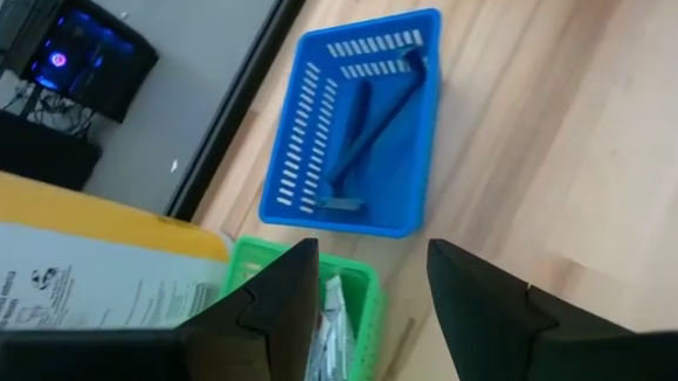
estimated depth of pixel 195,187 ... 37.1 centimeters.
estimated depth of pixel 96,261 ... 21.4 centimeters.
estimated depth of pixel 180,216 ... 36.8 centimeters.
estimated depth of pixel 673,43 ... 22.9 centimeters.
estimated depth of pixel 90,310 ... 21.1 centimeters.
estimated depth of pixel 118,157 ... 195.2 centimeters.
